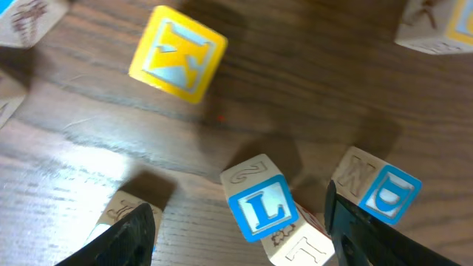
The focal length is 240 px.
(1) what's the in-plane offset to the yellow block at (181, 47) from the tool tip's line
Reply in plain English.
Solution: The gripper is lined up with the yellow block at (181, 47) once it moves 2.1 centimetres left and 6.2 centimetres up.
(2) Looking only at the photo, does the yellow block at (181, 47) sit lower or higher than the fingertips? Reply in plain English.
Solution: In the photo, the yellow block at (181, 47) appears higher than the fingertips.
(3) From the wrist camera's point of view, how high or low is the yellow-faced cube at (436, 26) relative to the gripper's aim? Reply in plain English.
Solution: According to the wrist camera, the yellow-faced cube at (436, 26) sits relative to the claw's center line at 6.9 centimetres up.
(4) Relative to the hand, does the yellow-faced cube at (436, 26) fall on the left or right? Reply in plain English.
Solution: Compared with the jaws, the yellow-faced cube at (436, 26) is off to the right.
